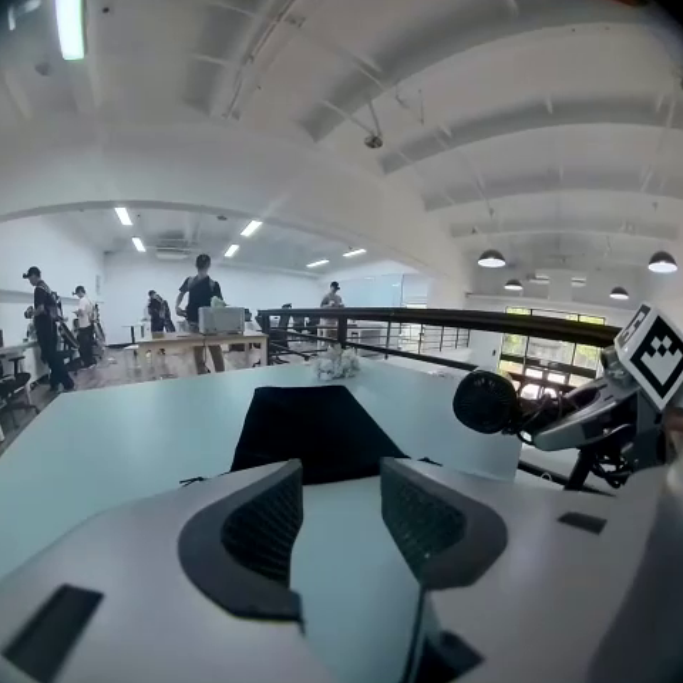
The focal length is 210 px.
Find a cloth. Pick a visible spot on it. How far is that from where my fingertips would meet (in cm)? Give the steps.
Where the fingertips would meet: at (353, 457), depth ≈ 11.0 cm
Cloth: at (319, 427), depth ≈ 37.5 cm
Forward = object depth - fingertip depth = 37.5 - 11.0 = 26.5 cm
Right of the fingertips ≈ -4.2 cm
Down from the fingertips ≈ 7.0 cm
Total distance = √(forward² + right² + down²) = √(26.5² + (-4.2)² + 7.0²) = 27.7 cm
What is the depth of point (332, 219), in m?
2.806
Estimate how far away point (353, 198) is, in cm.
296.5
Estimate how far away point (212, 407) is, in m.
0.430
